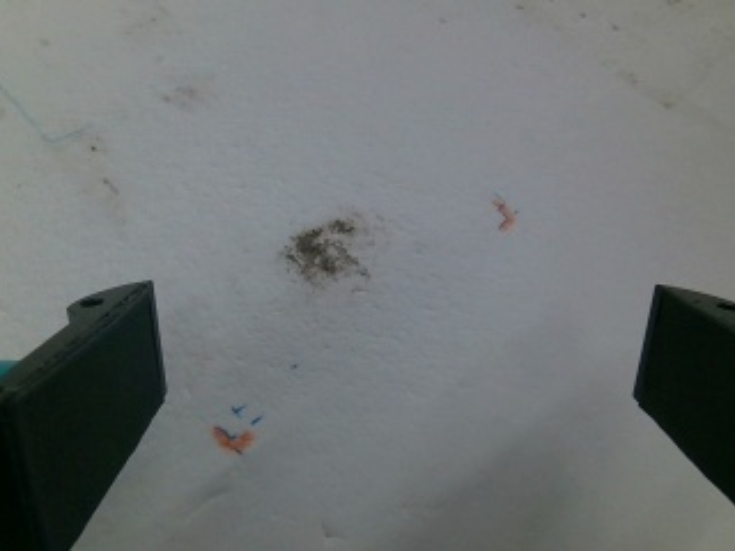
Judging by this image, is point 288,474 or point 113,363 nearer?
point 113,363

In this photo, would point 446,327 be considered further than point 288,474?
Yes

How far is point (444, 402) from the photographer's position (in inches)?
4.77

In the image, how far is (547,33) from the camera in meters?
0.202

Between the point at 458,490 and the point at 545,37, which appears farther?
the point at 545,37

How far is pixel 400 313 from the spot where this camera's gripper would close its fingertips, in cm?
1.8

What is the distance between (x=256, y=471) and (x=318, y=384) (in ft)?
0.078

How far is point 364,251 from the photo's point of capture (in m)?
0.139

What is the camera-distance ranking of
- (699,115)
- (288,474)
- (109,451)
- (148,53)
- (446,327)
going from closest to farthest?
(109,451)
(288,474)
(446,327)
(148,53)
(699,115)

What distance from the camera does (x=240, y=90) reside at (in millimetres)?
164

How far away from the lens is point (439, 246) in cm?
14.3

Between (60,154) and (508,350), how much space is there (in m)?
0.137

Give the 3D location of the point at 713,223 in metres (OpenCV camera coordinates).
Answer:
(0.110, -0.017, 0.162)

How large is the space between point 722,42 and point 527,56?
9.3cm

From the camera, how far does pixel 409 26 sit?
19.3 cm

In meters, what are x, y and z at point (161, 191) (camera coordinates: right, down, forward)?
(-0.059, -0.024, 0.140)

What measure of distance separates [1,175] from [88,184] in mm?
24

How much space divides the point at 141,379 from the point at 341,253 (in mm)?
67

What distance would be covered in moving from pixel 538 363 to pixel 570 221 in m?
0.050

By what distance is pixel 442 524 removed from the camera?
0.108m

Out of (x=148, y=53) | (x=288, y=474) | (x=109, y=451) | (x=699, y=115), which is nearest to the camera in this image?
(x=109, y=451)

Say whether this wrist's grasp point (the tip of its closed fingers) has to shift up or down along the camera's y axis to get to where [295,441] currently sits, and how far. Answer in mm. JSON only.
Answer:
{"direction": "down", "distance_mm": 30}

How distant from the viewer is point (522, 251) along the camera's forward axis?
0.147m

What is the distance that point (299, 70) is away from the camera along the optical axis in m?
0.172

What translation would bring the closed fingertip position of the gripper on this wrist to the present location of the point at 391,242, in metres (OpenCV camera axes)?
(0.001, -0.017, 0.028)

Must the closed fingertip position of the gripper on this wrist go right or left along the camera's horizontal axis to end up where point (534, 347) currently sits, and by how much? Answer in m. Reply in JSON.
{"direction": "right", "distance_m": 0.038}

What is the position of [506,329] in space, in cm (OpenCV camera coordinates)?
(3.7, 1.4, 13.3)
